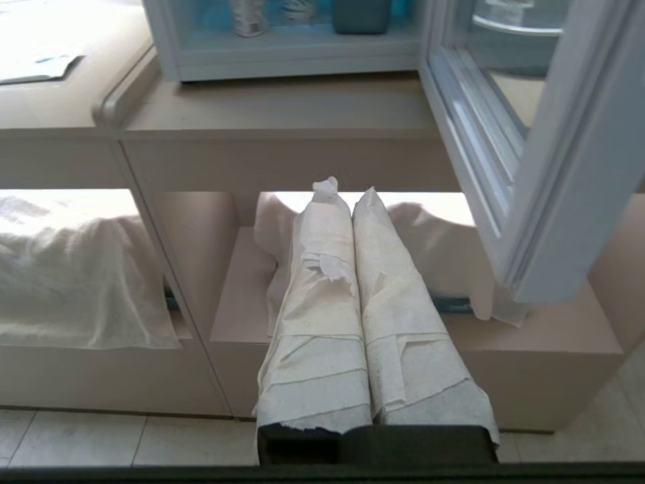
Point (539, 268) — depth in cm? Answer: 28.1 cm
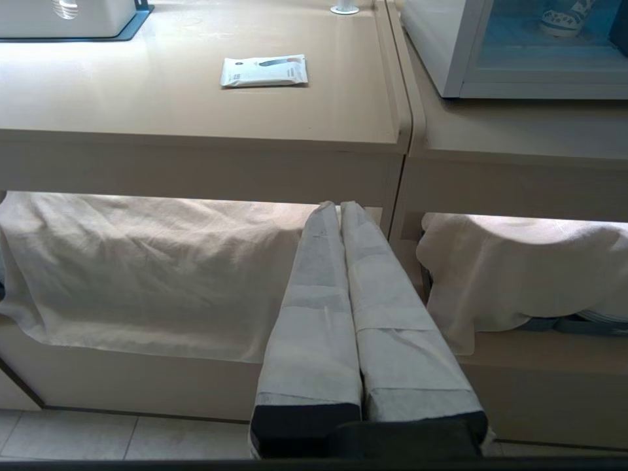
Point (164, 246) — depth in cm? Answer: 82.5 cm
